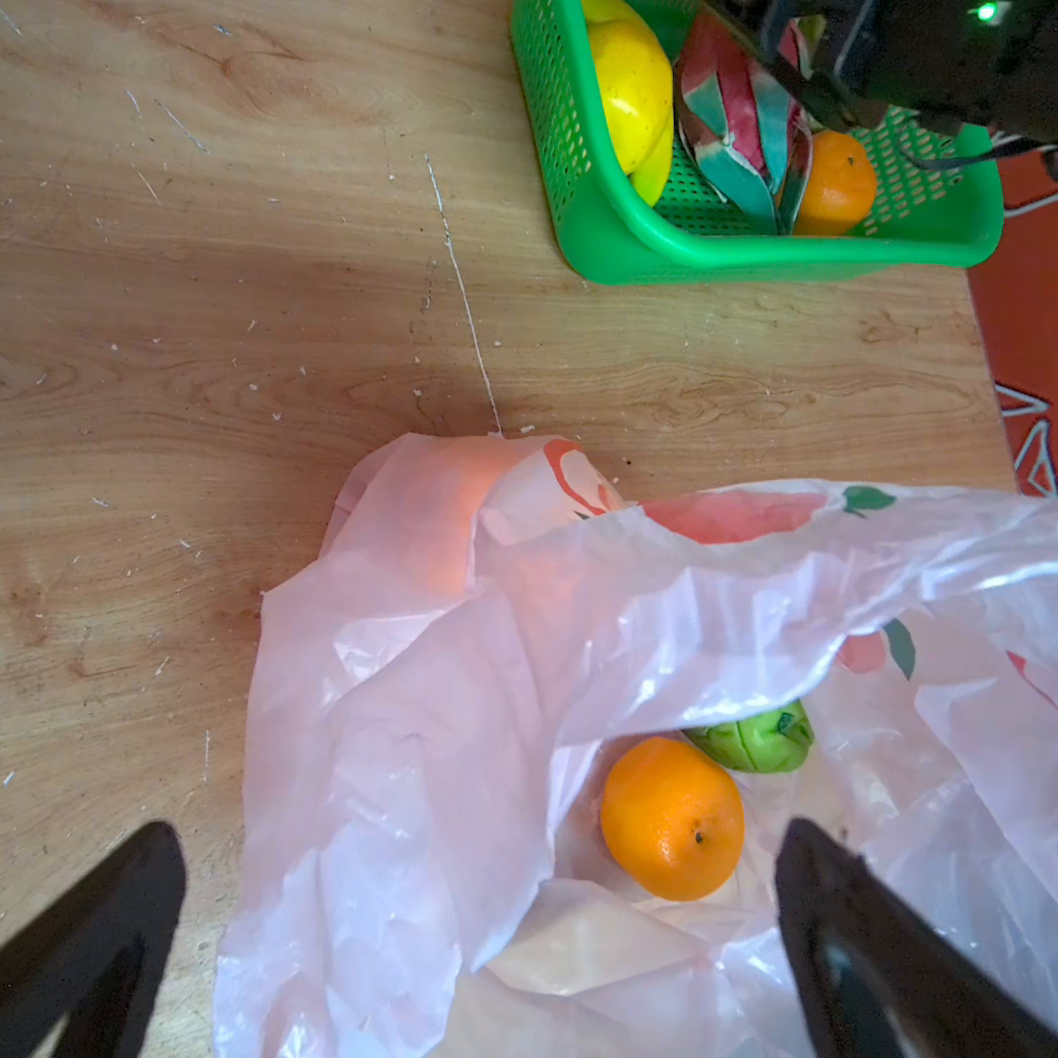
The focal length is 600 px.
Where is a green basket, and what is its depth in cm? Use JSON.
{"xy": [936, 219], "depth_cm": 46.4}
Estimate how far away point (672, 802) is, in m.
0.269
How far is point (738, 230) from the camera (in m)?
0.464
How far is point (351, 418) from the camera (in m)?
0.325
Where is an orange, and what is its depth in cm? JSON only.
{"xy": [670, 795], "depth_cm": 27.1}
